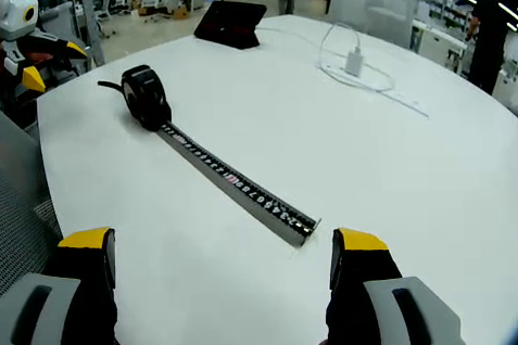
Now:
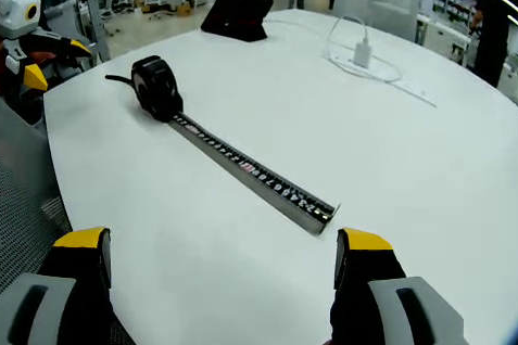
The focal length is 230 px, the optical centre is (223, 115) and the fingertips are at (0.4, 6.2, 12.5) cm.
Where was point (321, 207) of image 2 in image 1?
[303, 220]
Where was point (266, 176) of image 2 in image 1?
[250, 188]
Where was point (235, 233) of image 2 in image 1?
[218, 244]
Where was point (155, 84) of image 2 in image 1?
[144, 94]
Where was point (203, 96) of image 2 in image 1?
[191, 102]
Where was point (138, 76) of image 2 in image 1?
[127, 85]
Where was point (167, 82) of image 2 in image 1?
[155, 93]
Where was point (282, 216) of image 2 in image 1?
[265, 228]
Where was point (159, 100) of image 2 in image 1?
[147, 110]
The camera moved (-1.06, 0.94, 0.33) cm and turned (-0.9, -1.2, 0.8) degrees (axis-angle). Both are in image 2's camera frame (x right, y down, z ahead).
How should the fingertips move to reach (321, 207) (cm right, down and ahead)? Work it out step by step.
In image 1: (303, 220)
Lens distortion: too large to triangulate
Depth by eye: about 19.1 cm
Right of the camera: about 9.3 cm
Down from the camera: about 8.6 cm
Offset = (right, down, depth) - fingertips = (9.3, 8.6, 19.1) - (0.4, 6.2, 12.5) = (8.9, 2.4, 6.6) cm
Is that point where the fingertips would close? no
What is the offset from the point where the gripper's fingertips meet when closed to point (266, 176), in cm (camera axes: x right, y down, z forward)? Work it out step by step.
In image 1: (250, 188)
Lens distortion: too large to triangulate
Depth by eye: about 23.2 cm
Right of the camera: about 4.5 cm
Down from the camera: about 6.3 cm
Offset = (right, down, depth) - fingertips = (4.5, 6.3, 23.2) - (0.4, 6.2, 12.5) = (4.1, 0.1, 10.7) cm
Is that point where the fingertips would close? no
